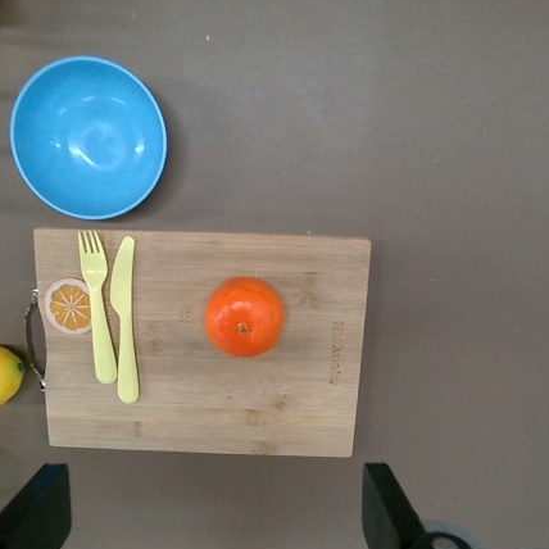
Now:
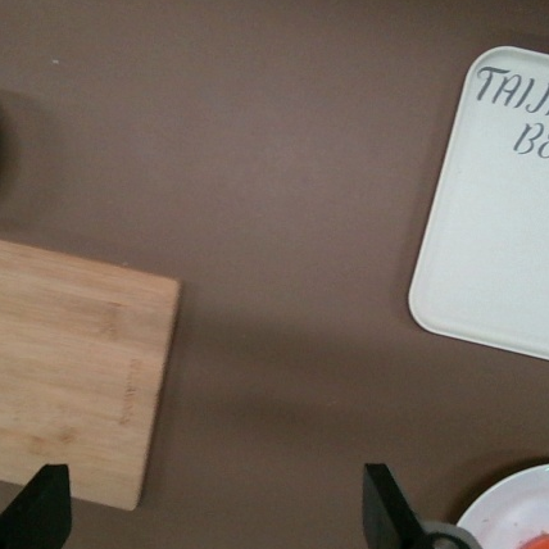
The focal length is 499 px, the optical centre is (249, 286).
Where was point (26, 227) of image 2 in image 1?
[206, 214]
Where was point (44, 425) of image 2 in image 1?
[257, 397]
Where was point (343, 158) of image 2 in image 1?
[515, 88]
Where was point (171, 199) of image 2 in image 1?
[347, 160]
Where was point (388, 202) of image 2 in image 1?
out of view
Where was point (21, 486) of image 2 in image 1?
[243, 456]
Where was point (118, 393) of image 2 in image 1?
[325, 355]
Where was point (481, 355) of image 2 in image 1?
out of view
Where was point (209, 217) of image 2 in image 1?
[388, 171]
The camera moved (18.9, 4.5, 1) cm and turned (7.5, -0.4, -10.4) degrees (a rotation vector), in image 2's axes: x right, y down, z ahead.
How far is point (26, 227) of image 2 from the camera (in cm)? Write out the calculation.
Same point in image 1: (206, 214)
Lens distortion: small
Without the rotation = (206, 214) rotated by (-7.5, 0.4, 10.4) degrees = (218, 273)
Disparity in x = 218 - 26 = 192 px
Pixels from centre = 218 - 249 = -31 px
Depth = (focal length * move right - pixels from centre * move ahead) / disparity = (499 * 18.9 - (-31) * 1) / 192 = (9431.1 - (-31)) / 192 = 9462.1 / 192 = 49.3 cm
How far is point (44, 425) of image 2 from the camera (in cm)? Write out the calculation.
Same point in image 1: (257, 397)
Lens distortion: small
Without the rotation = (257, 397) rotated by (-7.5, 0.4, 10.4) degrees = (234, 468)
Disparity in x = 234 - 44 = 190 px
Pixels from centre = 234 - 249 = -15 px
Depth = (focal length * move right - pixels from centre * move ahead) / disparity = (499 * 18.9 - (-15) * 1) / 190 = (9431.1 - (-15)) / 190 = 9446.1 / 190 = 49.7 cm
